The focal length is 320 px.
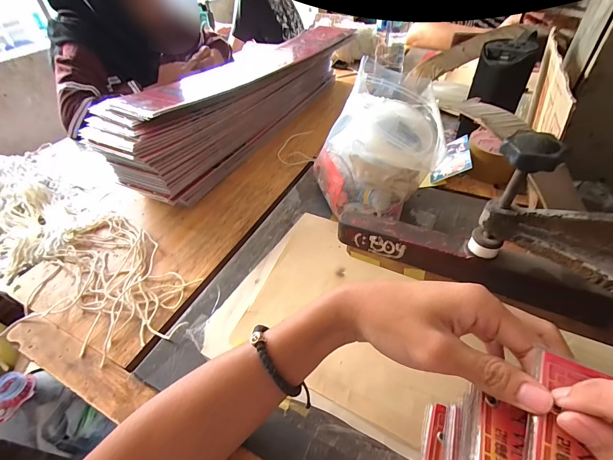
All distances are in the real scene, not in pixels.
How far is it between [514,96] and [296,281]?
0.43 meters

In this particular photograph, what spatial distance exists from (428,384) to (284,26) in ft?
6.10

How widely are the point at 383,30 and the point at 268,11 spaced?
1.34m

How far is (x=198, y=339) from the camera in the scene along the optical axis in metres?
0.32

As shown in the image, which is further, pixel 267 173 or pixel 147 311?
pixel 267 173

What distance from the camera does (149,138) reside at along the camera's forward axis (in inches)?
15.66

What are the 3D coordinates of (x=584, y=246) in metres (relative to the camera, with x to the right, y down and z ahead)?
(0.191, 0.011, 0.217)

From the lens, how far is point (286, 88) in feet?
2.06

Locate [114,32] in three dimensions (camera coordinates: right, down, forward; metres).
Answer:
(-0.553, -0.569, 0.909)

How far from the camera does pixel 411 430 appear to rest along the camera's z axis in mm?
249

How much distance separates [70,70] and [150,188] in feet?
1.97

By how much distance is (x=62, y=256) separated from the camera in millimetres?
415

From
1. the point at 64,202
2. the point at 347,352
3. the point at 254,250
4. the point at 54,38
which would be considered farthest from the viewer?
the point at 54,38

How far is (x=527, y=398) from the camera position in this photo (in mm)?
164

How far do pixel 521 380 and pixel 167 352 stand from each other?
290mm

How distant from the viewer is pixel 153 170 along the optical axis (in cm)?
39.7

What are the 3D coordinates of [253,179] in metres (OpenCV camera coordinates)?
(-0.089, -0.085, 0.527)

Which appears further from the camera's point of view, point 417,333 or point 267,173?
point 267,173

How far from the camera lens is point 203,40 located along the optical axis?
108.9cm

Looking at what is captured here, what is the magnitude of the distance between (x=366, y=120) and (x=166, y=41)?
1109 millimetres

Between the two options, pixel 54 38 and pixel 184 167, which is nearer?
pixel 184 167

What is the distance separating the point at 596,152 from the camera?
40.0 centimetres

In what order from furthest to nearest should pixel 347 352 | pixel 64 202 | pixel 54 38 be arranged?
pixel 54 38, pixel 64 202, pixel 347 352
